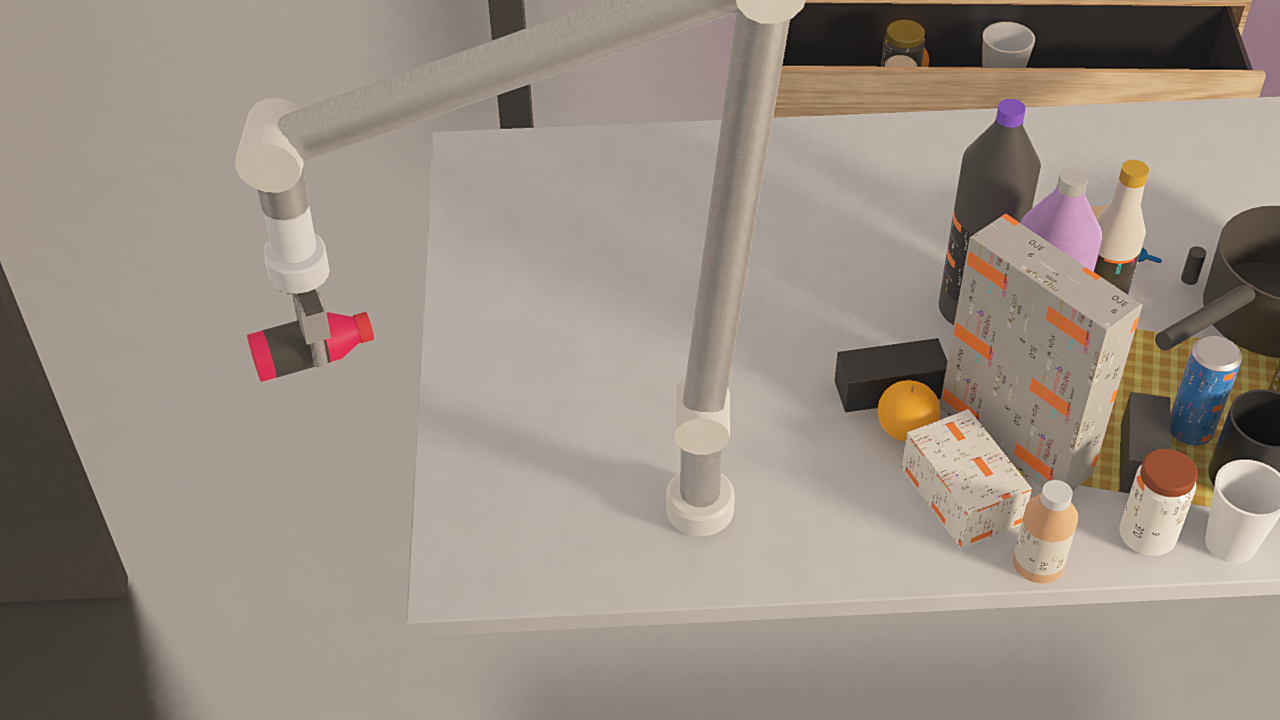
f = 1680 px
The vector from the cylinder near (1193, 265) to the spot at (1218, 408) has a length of 0.27 m.
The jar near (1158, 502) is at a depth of 1.74 m.
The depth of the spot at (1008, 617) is 2.58 m.
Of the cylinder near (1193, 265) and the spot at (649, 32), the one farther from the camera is the cylinder near (1193, 265).
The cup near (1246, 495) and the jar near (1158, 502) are 0.13 m apart.
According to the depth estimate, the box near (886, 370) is 1.93 m from the camera.
